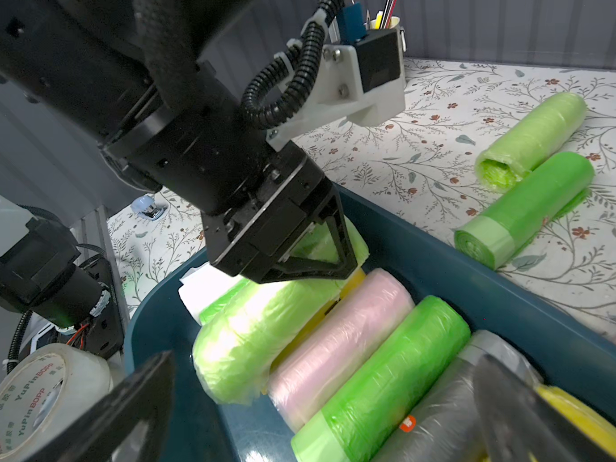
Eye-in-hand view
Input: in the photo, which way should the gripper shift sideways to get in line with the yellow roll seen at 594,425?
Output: right
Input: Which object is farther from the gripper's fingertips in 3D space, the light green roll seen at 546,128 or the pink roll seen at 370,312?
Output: the light green roll
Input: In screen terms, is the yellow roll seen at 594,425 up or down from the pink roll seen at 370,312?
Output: down
